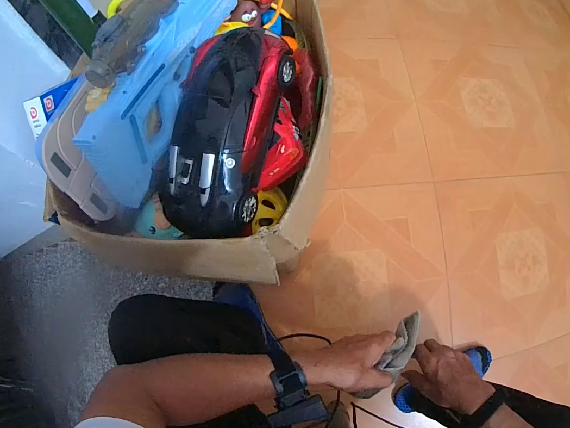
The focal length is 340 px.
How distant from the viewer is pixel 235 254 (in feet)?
1.355

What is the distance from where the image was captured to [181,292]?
0.796 meters

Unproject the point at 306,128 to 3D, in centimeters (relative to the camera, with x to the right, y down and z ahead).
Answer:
(3.0, -12.2, 47.1)

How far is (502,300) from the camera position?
0.732m

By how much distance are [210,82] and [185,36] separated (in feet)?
0.269

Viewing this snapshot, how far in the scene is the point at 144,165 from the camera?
40.2 centimetres

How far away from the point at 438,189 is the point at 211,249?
2.102ft

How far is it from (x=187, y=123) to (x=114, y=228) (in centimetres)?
20.7

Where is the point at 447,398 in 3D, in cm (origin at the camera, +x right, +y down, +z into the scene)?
(22.0, 25.9, 37.4)

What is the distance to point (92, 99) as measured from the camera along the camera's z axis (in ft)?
1.271

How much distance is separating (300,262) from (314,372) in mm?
449

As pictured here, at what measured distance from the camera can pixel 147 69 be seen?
1.239 ft

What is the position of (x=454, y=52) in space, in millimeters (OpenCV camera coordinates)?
(537, -507, 878)

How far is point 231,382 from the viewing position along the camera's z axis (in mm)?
313

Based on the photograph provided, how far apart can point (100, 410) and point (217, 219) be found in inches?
10.60

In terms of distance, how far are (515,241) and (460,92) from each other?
0.465m

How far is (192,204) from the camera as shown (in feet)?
1.399

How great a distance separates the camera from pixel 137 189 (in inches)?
15.62
